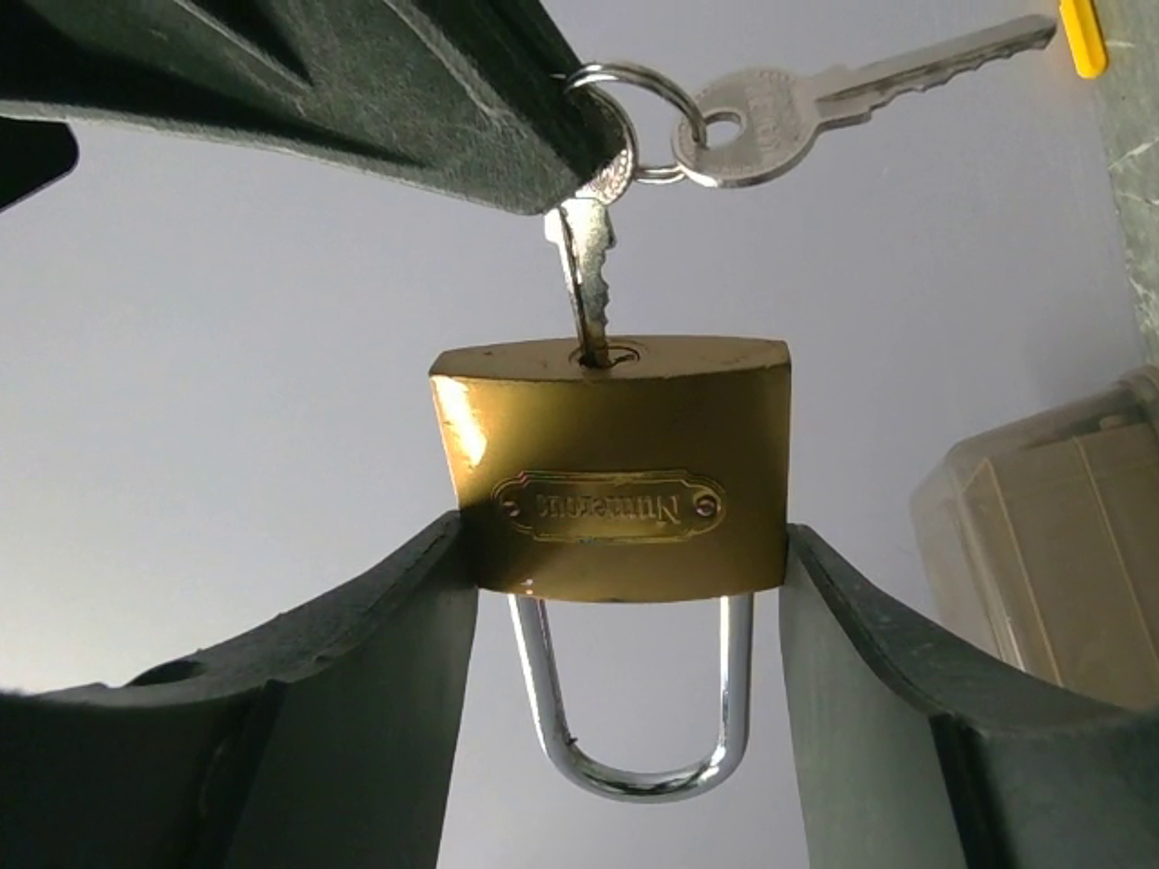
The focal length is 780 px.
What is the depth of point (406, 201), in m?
0.593
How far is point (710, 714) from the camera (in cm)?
70.3
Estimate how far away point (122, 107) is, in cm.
10.5
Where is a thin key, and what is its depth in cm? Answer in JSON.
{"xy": [786, 107], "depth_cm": 9.3}
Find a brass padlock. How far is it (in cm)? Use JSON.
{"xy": [622, 460], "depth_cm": 12.3}
